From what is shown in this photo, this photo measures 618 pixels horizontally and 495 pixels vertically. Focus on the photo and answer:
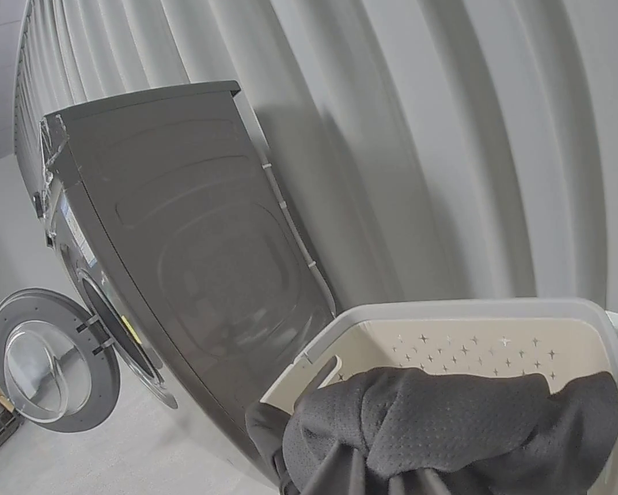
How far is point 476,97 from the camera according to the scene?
0.502 m

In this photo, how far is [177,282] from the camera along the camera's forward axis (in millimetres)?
499

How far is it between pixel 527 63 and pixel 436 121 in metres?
0.218

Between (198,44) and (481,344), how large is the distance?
1.075 meters

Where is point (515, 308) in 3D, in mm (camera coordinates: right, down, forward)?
(247, 72, 300)

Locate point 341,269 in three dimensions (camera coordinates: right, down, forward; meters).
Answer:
(0.090, 0.063, 0.844)

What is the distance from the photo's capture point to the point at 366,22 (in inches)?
23.75

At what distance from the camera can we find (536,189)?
1.661 ft

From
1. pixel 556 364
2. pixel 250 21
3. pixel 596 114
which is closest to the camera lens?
pixel 556 364

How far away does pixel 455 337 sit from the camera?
1.225ft

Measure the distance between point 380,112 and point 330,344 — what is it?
1.728 ft

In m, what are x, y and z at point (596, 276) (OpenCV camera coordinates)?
(0.631, 0.052, 0.471)

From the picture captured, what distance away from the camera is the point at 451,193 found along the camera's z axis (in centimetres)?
63.3

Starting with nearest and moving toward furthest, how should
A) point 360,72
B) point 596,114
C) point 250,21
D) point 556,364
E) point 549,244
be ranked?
point 556,364 < point 596,114 < point 549,244 < point 360,72 < point 250,21

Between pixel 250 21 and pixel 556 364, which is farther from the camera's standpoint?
pixel 250 21

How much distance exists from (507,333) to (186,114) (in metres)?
0.661

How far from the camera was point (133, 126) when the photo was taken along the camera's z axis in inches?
18.88

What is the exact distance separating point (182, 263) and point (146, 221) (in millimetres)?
92

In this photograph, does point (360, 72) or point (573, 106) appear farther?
point (360, 72)

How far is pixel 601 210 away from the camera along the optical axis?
43.8 centimetres

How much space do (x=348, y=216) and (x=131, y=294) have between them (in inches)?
22.18

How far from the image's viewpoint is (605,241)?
45.3 centimetres

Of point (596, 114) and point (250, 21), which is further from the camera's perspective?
point (250, 21)
